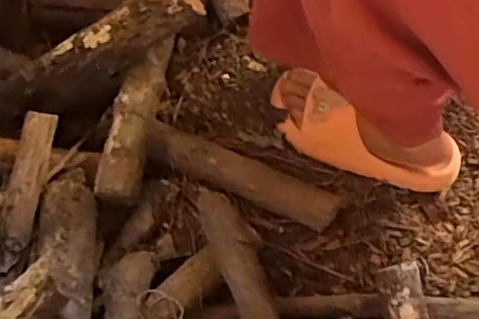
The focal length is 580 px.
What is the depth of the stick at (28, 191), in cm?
62.1
